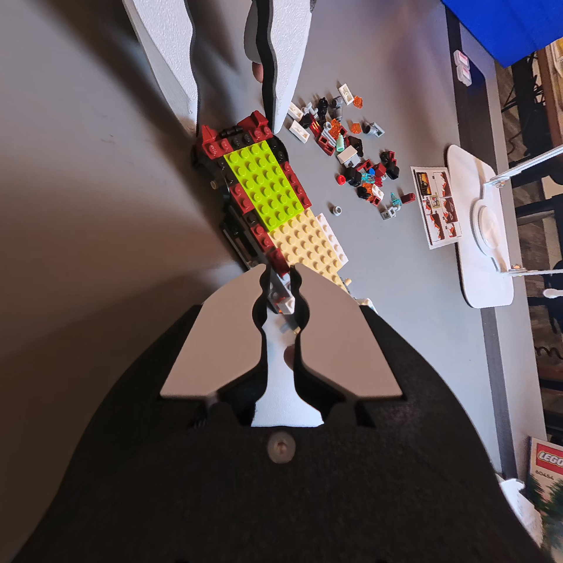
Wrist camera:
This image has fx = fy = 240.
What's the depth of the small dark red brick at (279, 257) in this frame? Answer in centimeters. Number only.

14.0

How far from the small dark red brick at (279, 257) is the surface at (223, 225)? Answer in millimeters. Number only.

40

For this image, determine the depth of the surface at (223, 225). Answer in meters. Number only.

0.144

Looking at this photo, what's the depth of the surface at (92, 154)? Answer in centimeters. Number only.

11.8

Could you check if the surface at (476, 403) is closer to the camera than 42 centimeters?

Yep

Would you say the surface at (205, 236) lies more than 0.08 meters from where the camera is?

Yep

